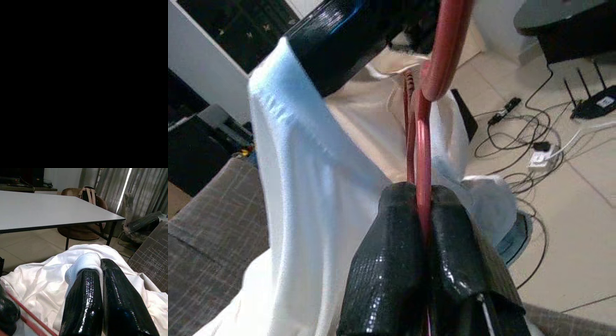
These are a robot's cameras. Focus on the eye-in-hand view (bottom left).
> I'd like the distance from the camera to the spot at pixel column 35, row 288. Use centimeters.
30 centimeters.
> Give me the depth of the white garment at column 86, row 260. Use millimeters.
88 millimeters.
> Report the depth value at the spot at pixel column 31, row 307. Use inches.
9 inches.
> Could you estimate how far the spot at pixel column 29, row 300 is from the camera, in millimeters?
243 millimeters.
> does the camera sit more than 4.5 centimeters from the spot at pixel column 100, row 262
Yes.
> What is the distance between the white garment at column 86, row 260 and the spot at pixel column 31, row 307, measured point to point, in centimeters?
19 centimeters.
